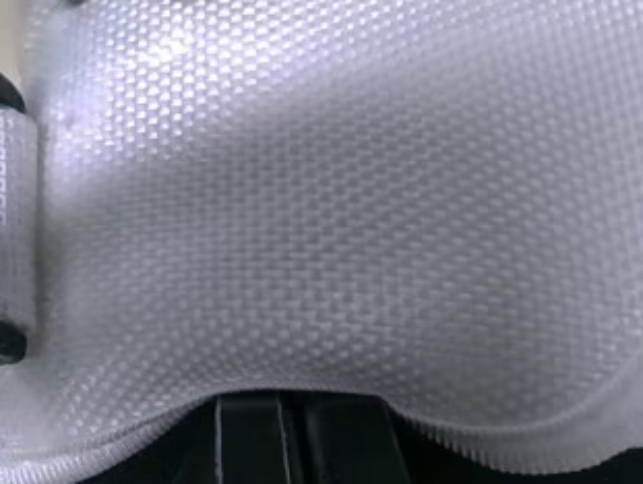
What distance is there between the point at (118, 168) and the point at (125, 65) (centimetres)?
Best guess: 1.2 cm.
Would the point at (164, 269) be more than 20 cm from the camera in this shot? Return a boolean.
False
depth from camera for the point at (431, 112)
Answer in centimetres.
It's 8.9 cm away.
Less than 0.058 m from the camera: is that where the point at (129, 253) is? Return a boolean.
False
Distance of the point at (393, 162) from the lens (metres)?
The point at (393, 162) sits about 0.088 m away.
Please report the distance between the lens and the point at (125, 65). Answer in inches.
About 3.6 in.
